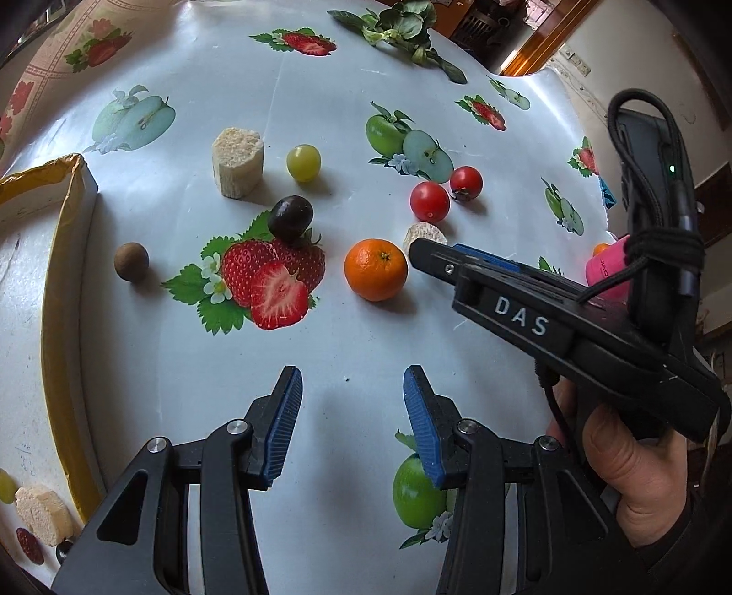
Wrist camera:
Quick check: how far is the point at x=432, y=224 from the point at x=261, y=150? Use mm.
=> About 133 millimeters.
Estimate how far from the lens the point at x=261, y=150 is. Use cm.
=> About 14 centimeters from the camera.
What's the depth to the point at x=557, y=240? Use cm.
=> I'd estimate 26 centimeters.
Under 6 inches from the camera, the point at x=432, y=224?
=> no
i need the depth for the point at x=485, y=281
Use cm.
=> Depth: 9 centimeters.
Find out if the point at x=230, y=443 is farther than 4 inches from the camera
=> no
